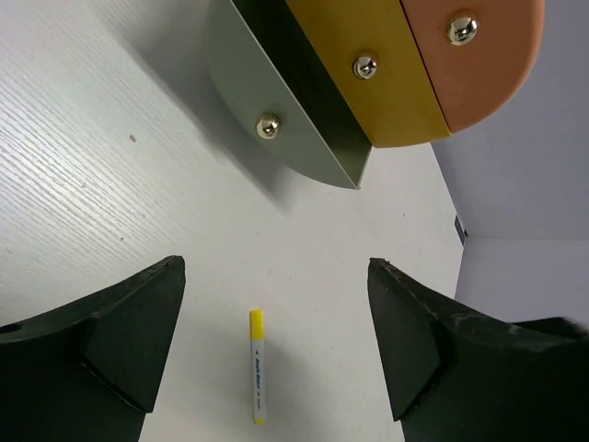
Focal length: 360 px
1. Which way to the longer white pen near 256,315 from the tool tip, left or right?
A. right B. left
B. left
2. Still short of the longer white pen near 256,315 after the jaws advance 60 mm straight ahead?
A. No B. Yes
B. Yes
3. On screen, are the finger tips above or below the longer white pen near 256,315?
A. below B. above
B. above
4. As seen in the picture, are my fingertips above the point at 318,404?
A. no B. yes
B. yes
